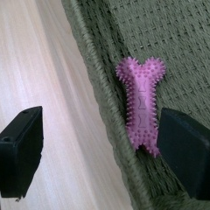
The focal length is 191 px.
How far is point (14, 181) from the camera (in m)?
0.070
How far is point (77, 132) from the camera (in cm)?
25.2
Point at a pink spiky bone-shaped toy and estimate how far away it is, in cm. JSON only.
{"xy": [141, 105], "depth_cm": 21.6}
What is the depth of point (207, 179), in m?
0.069
